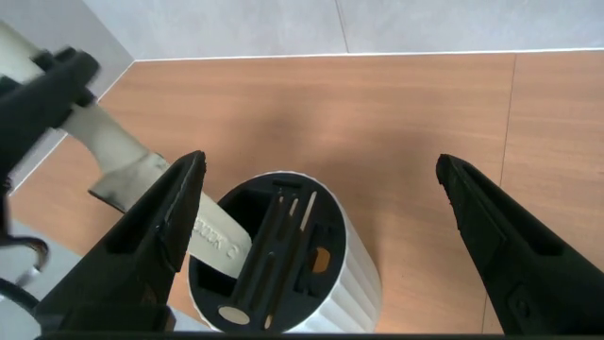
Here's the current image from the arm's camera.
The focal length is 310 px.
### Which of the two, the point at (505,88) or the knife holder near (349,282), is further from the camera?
point at (505,88)

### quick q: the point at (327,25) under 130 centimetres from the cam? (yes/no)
yes

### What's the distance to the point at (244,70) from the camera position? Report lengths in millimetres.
795

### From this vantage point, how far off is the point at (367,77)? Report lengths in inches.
24.5

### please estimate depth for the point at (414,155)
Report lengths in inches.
19.3

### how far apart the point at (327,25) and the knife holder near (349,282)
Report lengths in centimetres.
53.7

